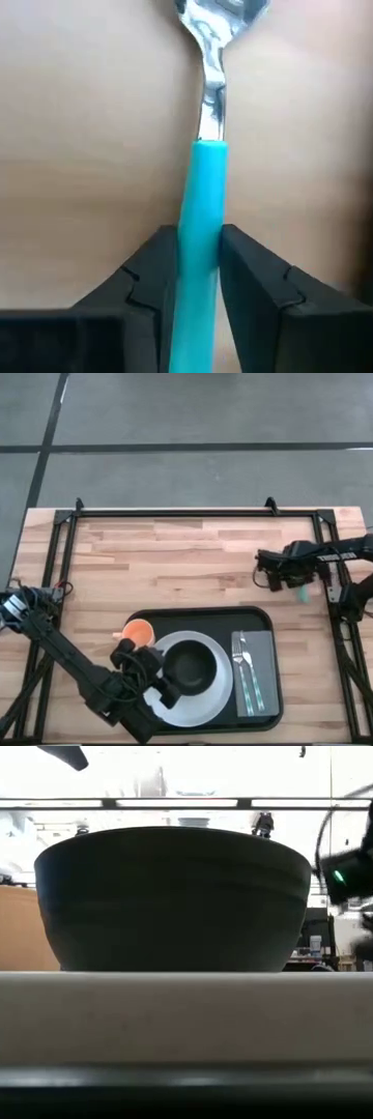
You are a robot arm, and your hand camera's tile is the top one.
- For the teal-handled metal spoon at (199, 208), what's the left/right correction for the gripper, in centimeters? Format: JSON Positive means right.
- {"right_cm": -0.2}
- Which direction along the image's vertical axis must the gripper shift to point at the teal-handled metal spoon at (199, 208)? Format: JSON
- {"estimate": "up"}
